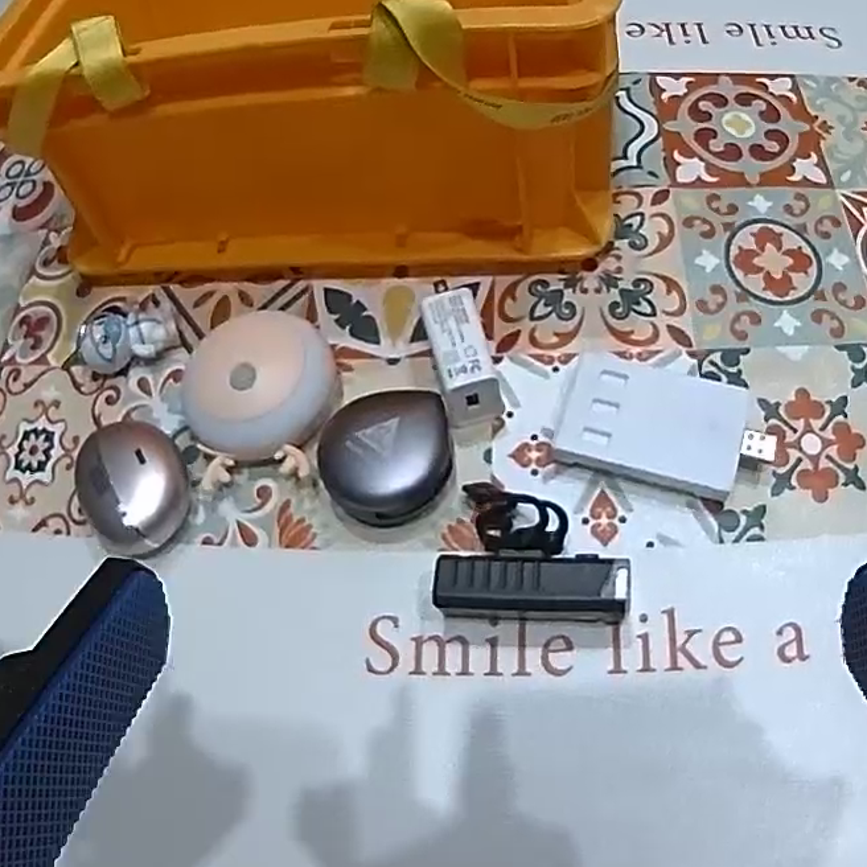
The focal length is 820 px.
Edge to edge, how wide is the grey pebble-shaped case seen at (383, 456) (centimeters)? Something like 5.6 cm.
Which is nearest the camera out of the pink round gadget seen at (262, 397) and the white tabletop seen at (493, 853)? The white tabletop is closer to the camera.
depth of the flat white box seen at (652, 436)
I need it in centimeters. Looks like 32.4 cm.
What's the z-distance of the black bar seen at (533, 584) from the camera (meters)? Close to 0.284 m.
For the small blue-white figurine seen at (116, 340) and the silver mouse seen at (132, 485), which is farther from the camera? It would be the small blue-white figurine.
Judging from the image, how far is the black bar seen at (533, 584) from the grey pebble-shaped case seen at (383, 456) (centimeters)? Estimated: 7.8 cm.
